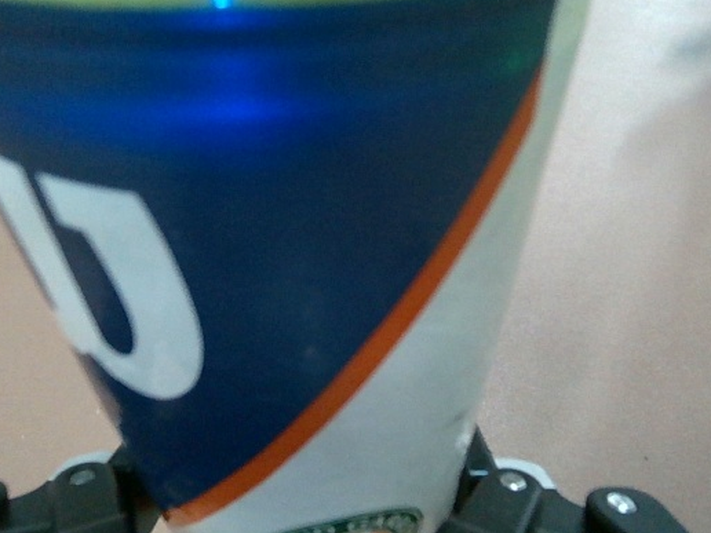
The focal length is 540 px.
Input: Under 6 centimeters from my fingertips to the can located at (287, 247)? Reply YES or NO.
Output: NO
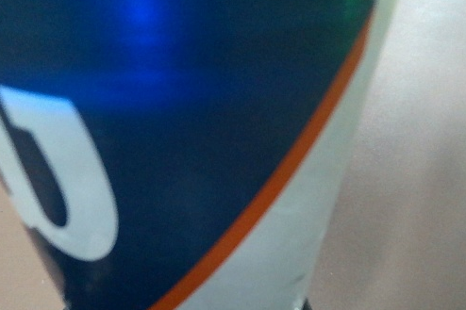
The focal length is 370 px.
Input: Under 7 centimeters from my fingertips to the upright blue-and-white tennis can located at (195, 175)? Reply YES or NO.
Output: NO
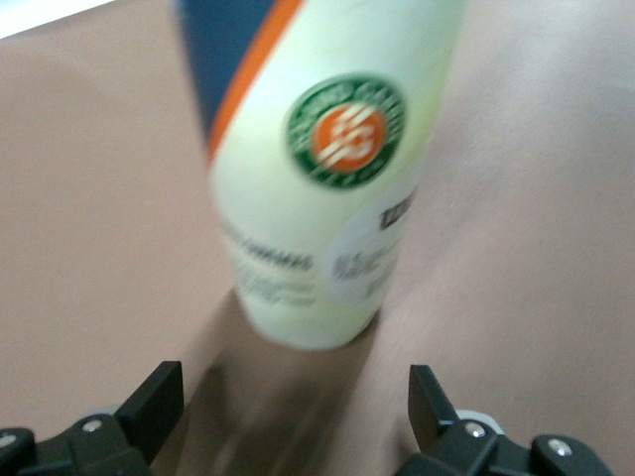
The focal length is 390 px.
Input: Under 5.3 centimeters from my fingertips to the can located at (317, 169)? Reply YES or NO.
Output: NO
